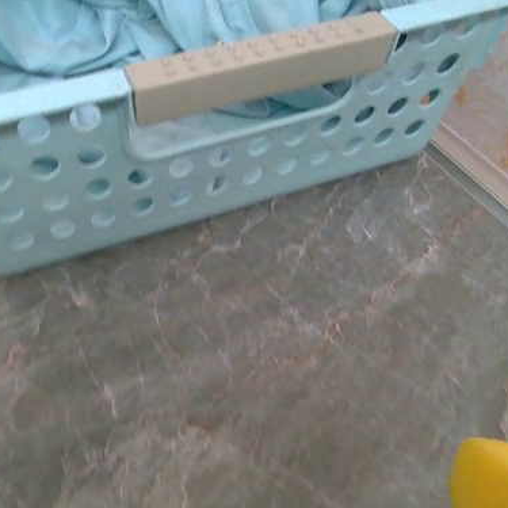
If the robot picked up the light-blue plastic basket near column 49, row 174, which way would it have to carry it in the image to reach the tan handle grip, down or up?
up
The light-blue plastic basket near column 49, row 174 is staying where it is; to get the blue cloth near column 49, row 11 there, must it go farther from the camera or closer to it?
closer
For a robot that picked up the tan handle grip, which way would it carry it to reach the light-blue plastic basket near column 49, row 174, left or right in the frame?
left
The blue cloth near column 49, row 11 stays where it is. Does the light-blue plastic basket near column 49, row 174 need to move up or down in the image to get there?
up
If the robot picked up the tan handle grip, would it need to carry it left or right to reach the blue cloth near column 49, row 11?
left
